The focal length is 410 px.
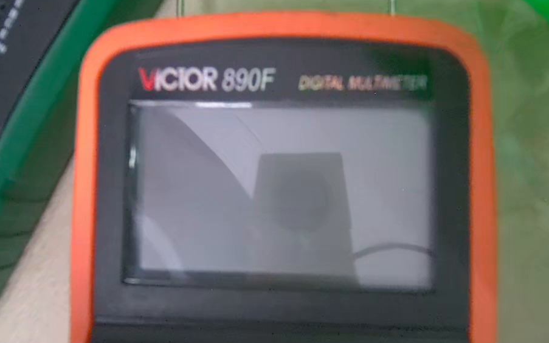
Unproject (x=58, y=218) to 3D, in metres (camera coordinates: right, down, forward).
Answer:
(-0.065, 0.013, 0.123)

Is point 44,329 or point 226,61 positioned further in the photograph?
point 44,329

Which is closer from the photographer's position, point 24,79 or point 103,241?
point 103,241

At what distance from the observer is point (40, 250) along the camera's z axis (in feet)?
0.402

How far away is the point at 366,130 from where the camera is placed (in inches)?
2.69

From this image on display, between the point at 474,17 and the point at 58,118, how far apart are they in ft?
0.391

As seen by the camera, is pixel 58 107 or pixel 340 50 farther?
pixel 58 107

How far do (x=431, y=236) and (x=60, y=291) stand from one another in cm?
10.7

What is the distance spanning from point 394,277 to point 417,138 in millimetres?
21

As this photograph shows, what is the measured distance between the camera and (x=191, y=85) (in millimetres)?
70

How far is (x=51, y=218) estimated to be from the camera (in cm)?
12.3

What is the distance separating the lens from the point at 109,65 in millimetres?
72

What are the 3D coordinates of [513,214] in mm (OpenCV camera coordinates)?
(67, 11, 114)

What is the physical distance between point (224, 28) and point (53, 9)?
5.9cm

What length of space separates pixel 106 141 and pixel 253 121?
2.5cm

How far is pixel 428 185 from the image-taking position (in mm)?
67

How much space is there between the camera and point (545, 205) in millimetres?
114

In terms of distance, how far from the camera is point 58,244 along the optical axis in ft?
0.401

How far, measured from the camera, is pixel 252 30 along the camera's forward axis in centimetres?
7.0

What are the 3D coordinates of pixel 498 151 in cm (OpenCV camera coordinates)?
(6.3, -0.5, 11.6)
